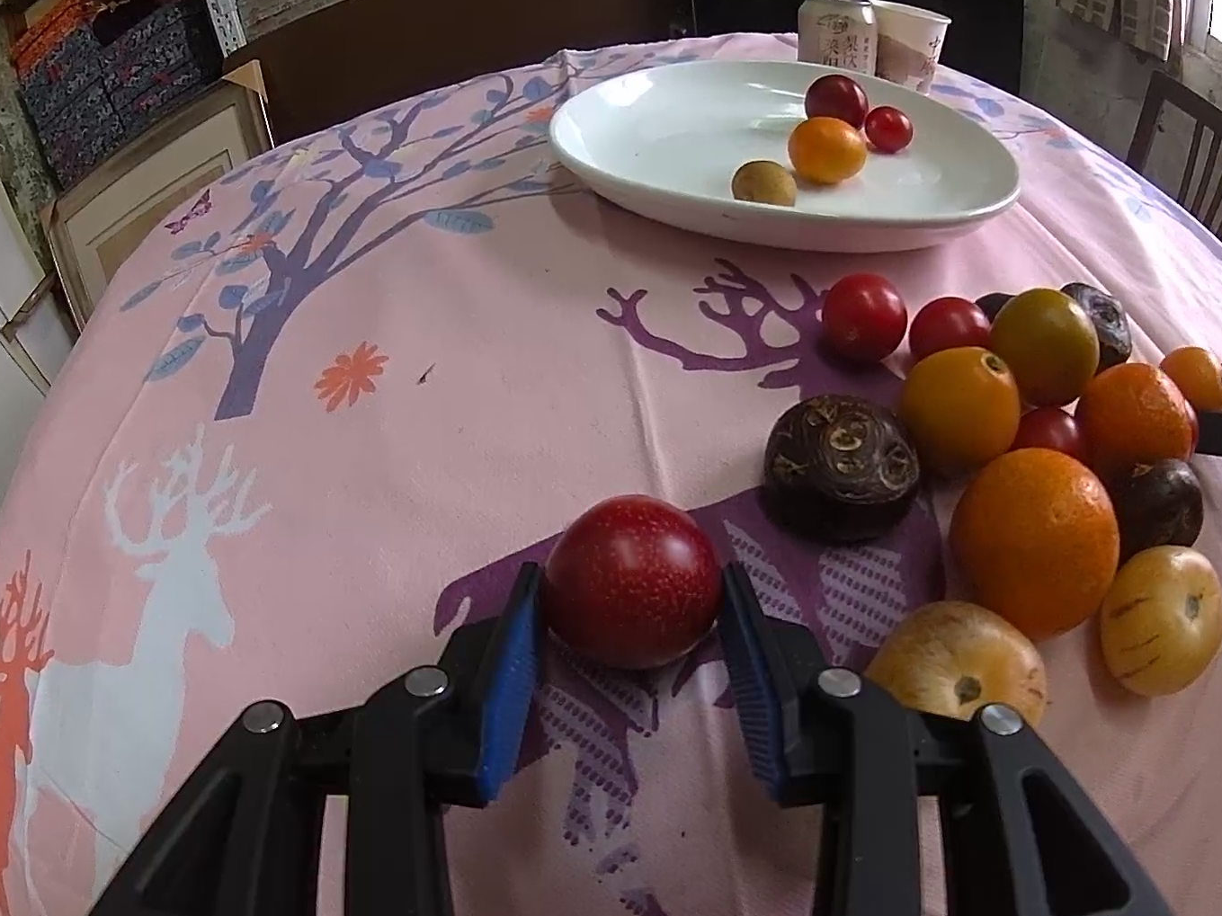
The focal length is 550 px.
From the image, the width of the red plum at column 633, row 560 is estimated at 4cm.
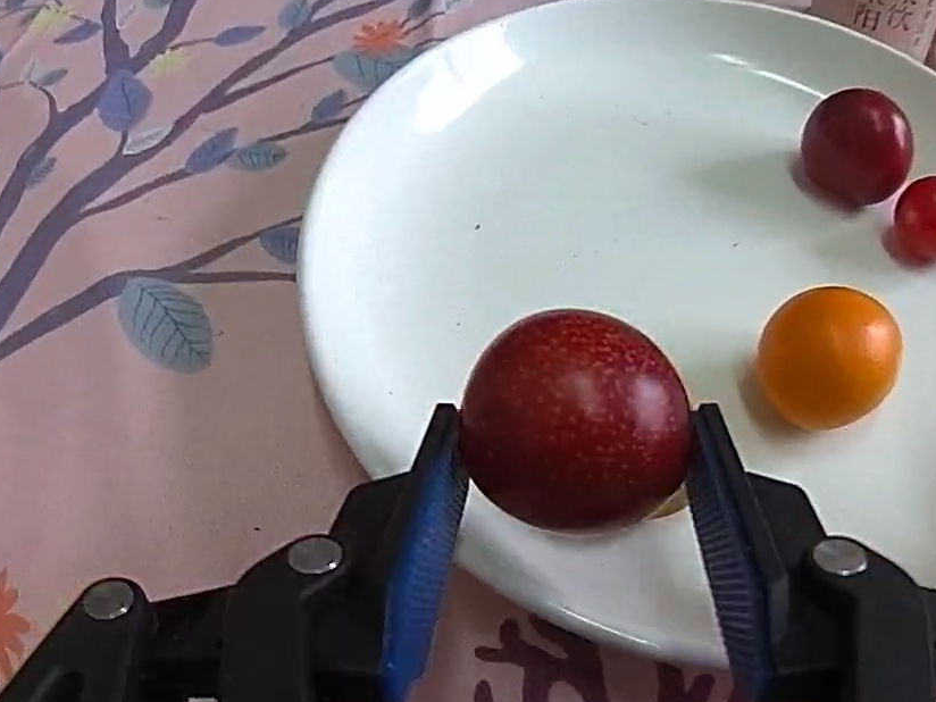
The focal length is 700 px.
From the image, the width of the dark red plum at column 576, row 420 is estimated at 4cm.
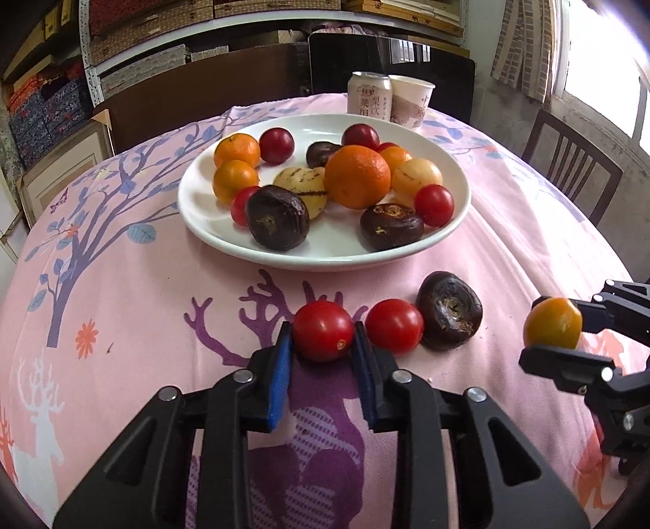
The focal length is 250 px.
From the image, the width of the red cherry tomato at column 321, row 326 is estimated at 3cm.
